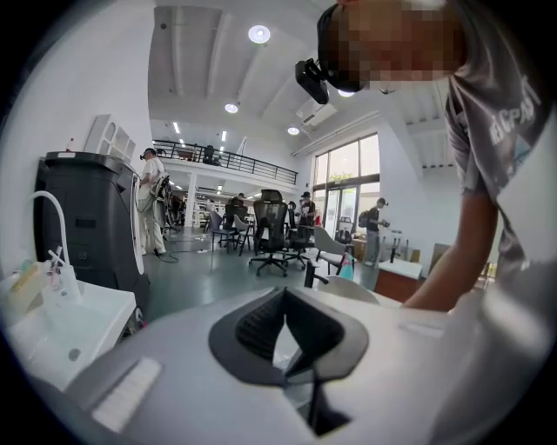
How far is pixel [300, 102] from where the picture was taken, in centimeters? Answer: 438
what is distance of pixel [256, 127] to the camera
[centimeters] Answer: 585
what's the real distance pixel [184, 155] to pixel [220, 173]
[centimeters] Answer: 198
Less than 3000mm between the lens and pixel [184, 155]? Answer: No.
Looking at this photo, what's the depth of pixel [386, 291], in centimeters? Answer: 105
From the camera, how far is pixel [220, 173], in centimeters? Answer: 525
